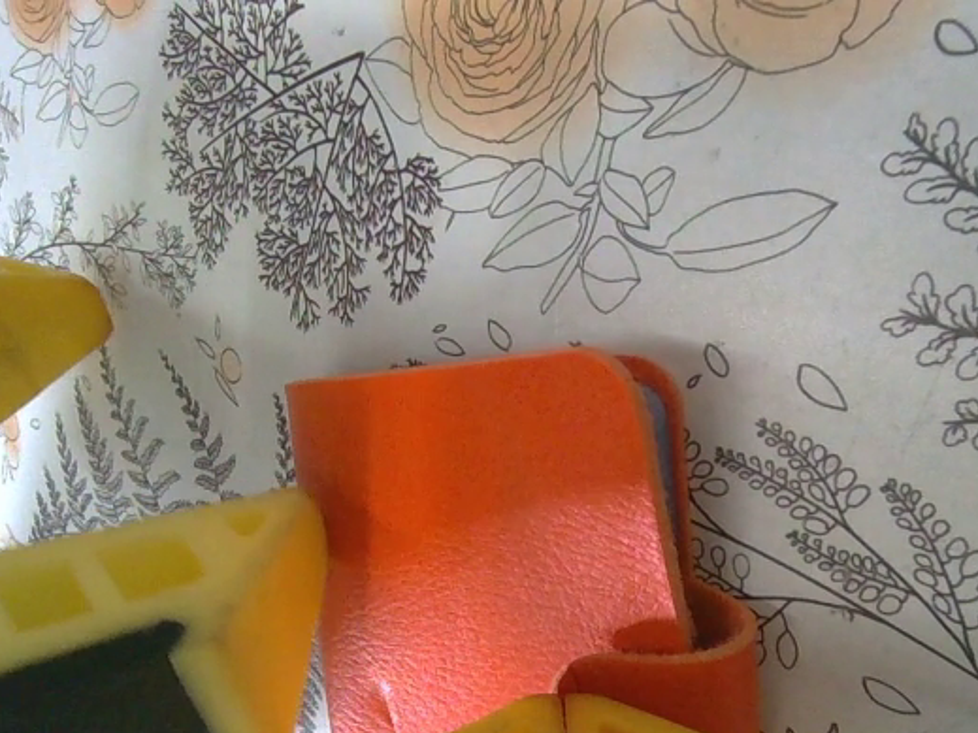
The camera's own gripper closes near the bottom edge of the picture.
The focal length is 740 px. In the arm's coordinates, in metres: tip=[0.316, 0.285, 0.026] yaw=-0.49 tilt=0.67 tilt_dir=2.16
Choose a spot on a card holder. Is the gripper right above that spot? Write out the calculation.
Card holder: pixel (487, 537)
Where the gripper would land: (630, 683)
Gap right in the picture ≈ -0.014 m
Gap up in the picture ≈ 0.023 m
Picture right, in the arm's axes = (cos(yaw), sin(yaw)) = (cos(-0.49), sin(-0.49)) = (0.882, -0.471)
Picture up, in the arm's axes = (-sin(yaw), cos(yaw)) = (0.471, 0.882)
Move = gap right × picture right + gap up × picture up = -0.014 × (0.882, -0.471) + 0.023 × (0.471, 0.882) = (-0.002, 0.027) m
Goal = tip + move = (0.316, 0.285) + (-0.002, 0.027) = (0.314, 0.312) m
Length of the move = √((-0.002)² + 0.027²) = 0.027 m
Lined up (within 0.02 m)? 0.027 ≥ 0.02, so no
